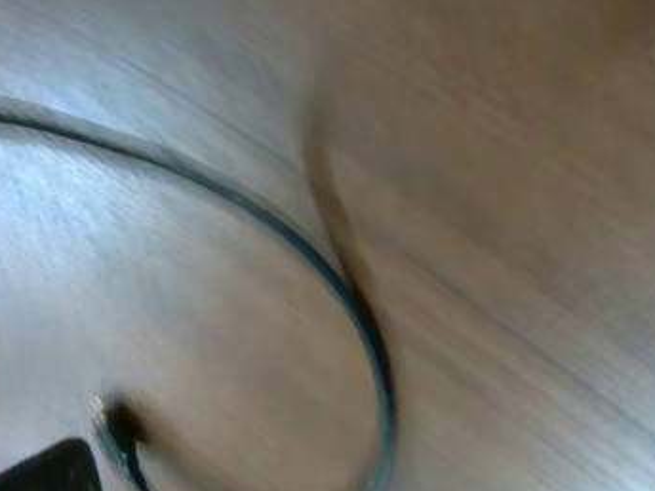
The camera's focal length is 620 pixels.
Looking at this photo, what's the depth of point <408, 177>? Answer: It's roughly 17.8 cm from the lens.
What depth would a depth sensor at the camera report for point <128, 333>? Answer: It's roughly 24.7 cm from the lens.
How far does the camera sit from point <27, 360>? Answer: The camera is 27.9 cm from point <27, 360>.
